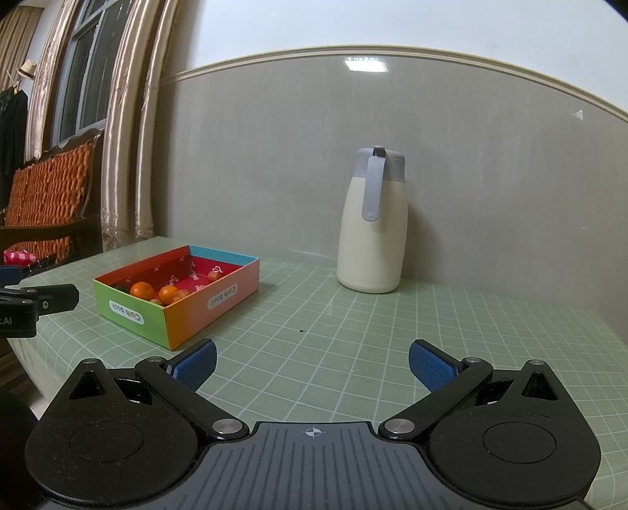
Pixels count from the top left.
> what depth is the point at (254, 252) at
Maybe 789mm.
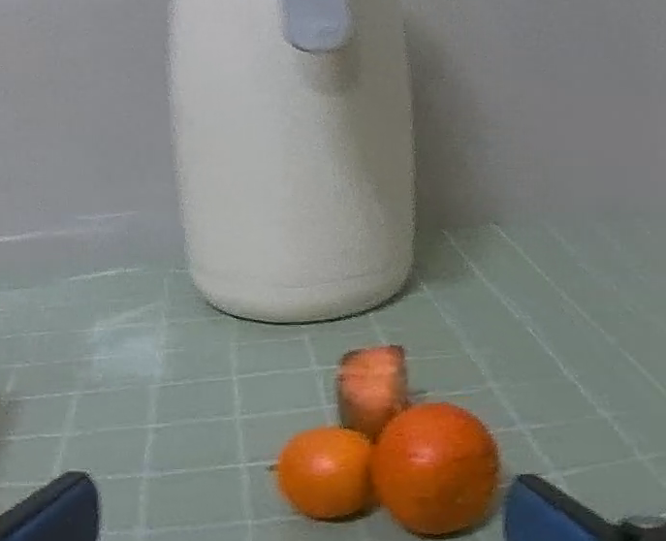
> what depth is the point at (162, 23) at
Maybe 457mm.
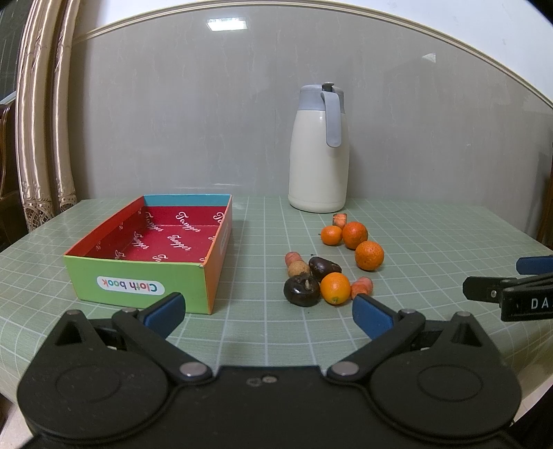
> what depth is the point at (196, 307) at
Maybe 234mm.
